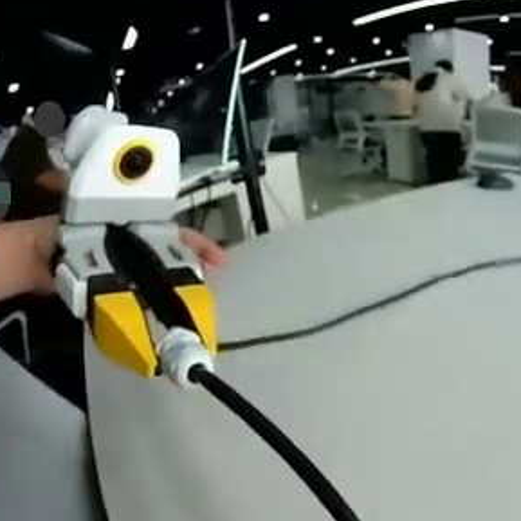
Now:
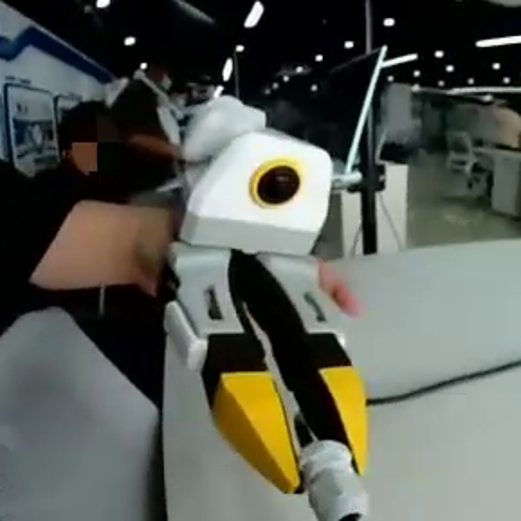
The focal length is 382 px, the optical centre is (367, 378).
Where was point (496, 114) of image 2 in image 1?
[386, 88]
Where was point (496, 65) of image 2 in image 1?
[376, 40]
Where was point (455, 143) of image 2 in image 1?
[344, 123]
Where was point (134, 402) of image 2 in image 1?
[61, 409]
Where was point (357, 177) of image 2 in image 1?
[236, 165]
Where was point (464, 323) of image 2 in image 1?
[353, 271]
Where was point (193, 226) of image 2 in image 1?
[74, 209]
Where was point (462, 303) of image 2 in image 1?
[351, 255]
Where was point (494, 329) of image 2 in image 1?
[383, 269]
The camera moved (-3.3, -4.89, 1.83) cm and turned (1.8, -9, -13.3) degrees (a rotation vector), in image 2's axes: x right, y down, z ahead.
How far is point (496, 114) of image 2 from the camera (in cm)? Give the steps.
Match in image 1: (386, 88)
Lens distortion: too large to triangulate
Depth by eye ≈ 431.5 cm
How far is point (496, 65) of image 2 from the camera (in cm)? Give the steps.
Match in image 1: (376, 40)
Lens distortion: too large to triangulate
Depth by eye ≈ 409.7 cm
